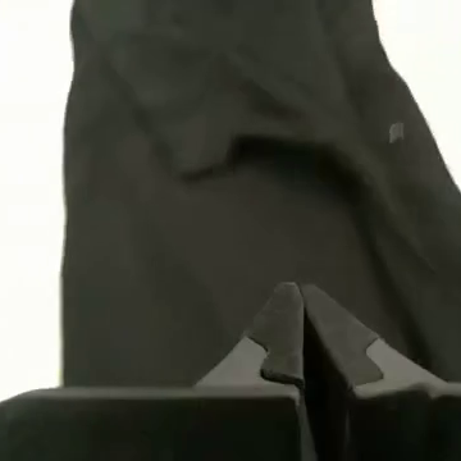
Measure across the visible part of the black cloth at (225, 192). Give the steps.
Real size: about 24.3 cm
Endpoints: (65, 192), (459, 192)
Size in the image = 459 - 65 = 394 px
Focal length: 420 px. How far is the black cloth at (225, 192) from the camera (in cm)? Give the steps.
Depth = focal length * real size / size in the image = 420 * 24.3 / 394 = 25.9 cm
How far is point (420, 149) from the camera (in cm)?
24.9
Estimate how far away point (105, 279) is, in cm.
24.0
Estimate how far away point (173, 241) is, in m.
0.243
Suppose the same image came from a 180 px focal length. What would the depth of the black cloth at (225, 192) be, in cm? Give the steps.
Depth = focal length * real size / size in the image = 180 * 24.3 / 394 = 11.1 cm
